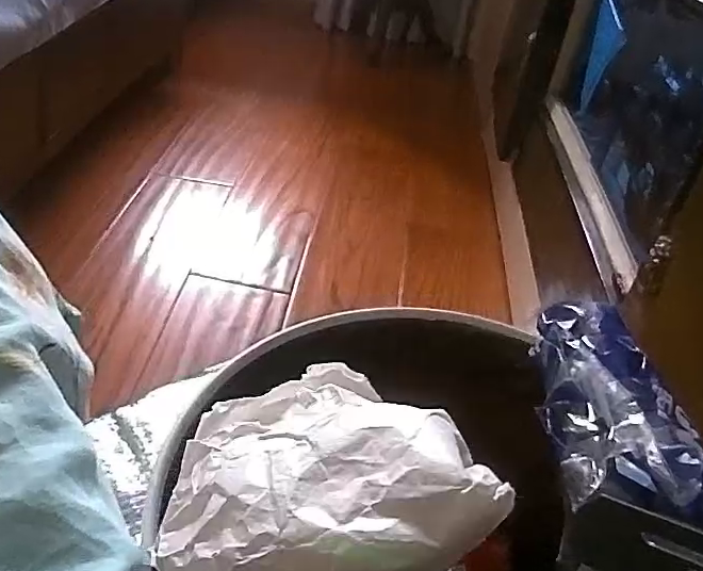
### Roughly how much farther back than the point at (74, 45) is the point at (490, 207)? Roughly is fine.
385 millimeters.

### Estimate how far from the lens the point at (524, 197) is. Roughly is fine.
1165 millimeters.

### Which is farther out, the point at (674, 184) or the point at (140, 548)?
The point at (674, 184).

### Quick one: depth of the point at (197, 281)? Roughly is fine.
1038 millimeters.

### I want to know how far the point at (458, 183) is from the camera. Roughly is fine.
1484 millimeters.

